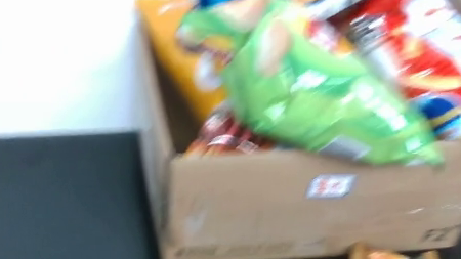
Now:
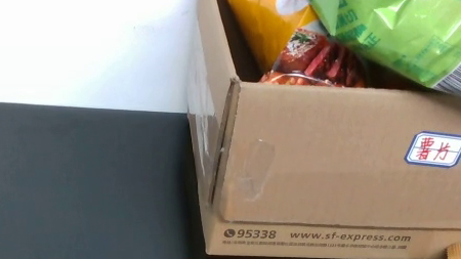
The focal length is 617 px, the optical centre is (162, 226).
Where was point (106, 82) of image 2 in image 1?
[68, 113]
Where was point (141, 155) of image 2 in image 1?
[104, 179]
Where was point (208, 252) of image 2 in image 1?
out of view
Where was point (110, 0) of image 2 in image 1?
[65, 50]
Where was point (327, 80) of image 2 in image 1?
[244, 140]
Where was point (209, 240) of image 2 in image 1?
[164, 257]
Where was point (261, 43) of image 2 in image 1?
[192, 104]
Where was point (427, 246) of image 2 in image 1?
[334, 246]
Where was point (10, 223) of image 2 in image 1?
[4, 257]
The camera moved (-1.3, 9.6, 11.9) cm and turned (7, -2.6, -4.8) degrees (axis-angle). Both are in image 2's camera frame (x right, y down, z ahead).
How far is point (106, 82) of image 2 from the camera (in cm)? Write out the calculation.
In image 1: (68, 113)
Lens distortion: small
With the camera's turn undone = (68, 113) rotated by (-7, 2.6, 4.8) degrees = (104, 184)
Disparity in y = 184 - 82 = 102 px
Pixels from centre = 184 - 226 = -42 px
Depth = (focal length * move down - pixels from centre * move ahead) / disparity = (617 * 9.6 - (-42) * 11.9) / 102 = (5923.2 - (-499.8)) / 102 = 6423 / 102 = 63.0 cm
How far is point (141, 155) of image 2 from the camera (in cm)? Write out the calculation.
In image 1: (104, 179)
Lens distortion: small
With the camera's turn undone = (104, 179) rotated by (-7, 2.6, 4.8) degrees = (133, 251)
Disparity in y = 251 - 155 = 96 px
Pixels from centre = 251 - 226 = 25 px
Depth = (focal length * move down - pixels from centre * move ahead) / disparity = (617 * 9.6 - 25 * 11.9) / 96 = (5923.2 - 297.5) / 96 = 5625.7 / 96 = 58.6 cm
